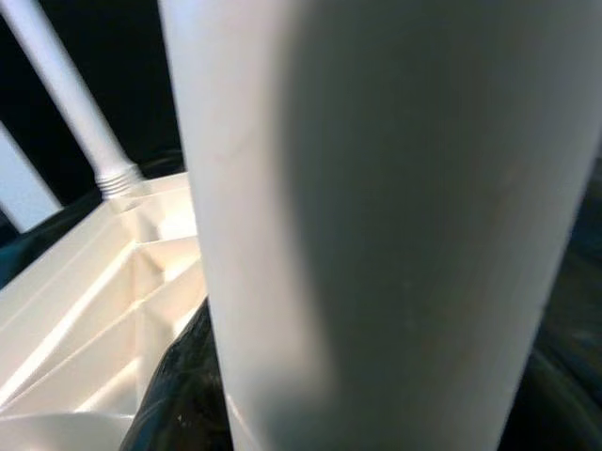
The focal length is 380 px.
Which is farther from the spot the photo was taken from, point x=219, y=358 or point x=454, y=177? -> Point x=219, y=358.
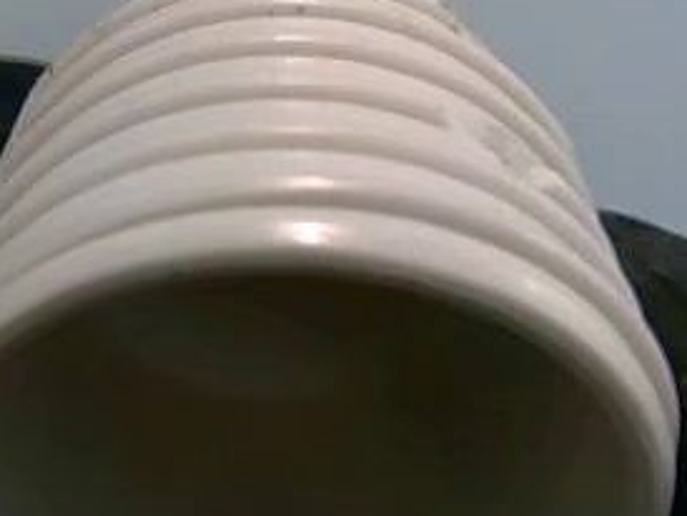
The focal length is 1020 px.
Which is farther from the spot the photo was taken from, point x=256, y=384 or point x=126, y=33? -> Point x=256, y=384.
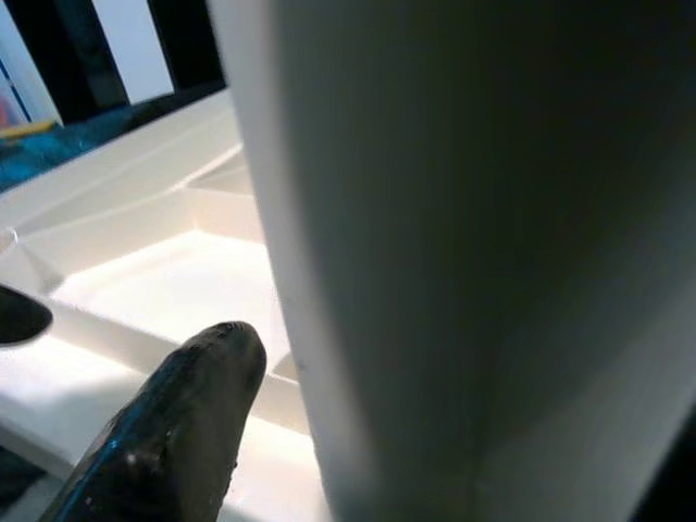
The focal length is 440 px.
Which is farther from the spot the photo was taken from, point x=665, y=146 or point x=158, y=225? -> Point x=158, y=225.
